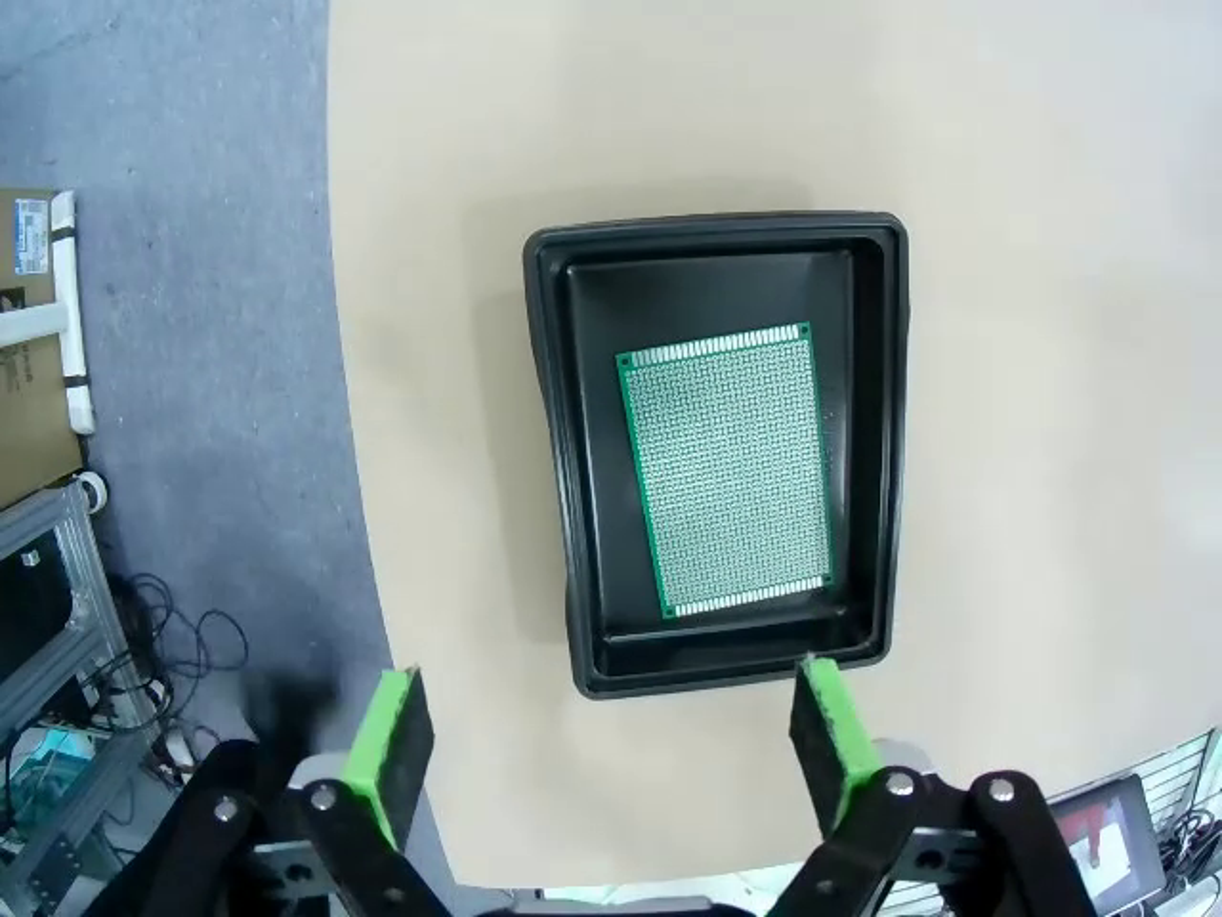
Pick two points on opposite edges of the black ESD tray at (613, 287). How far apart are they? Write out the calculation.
True size ≈ 13.2 cm
Edges: (557, 464), (901, 433)
Apparent size = √((901 − 557)² + (464 − 433)²) = 345 px
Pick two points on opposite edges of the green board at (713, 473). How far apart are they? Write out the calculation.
True size ≈ 8.0 cm
Edges: (639, 486), (824, 455)
Apparent size = √((824 − 639)² + (486 − 455)²) = 188 px
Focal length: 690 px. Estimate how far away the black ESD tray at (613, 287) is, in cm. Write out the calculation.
Distance = focal length × true size / apparent size = 690 × 13.2 / 345 = 26.4 cm
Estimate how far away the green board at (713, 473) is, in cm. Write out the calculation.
Distance = focal length × true size / apparent size = 690 × 8.0 / 188 = 29.4 cm
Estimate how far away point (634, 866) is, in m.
0.356
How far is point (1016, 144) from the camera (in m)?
0.248
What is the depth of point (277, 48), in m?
0.940
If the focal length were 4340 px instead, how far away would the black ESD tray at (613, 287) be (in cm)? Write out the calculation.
Distance = focal length × true size / apparent size = 4340 × 13.2 / 345 = 166.1 cm
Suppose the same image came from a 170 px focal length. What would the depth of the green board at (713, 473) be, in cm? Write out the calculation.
Distance = focal length × true size / apparent size = 170 × 8.0 / 188 = 7.2 cm
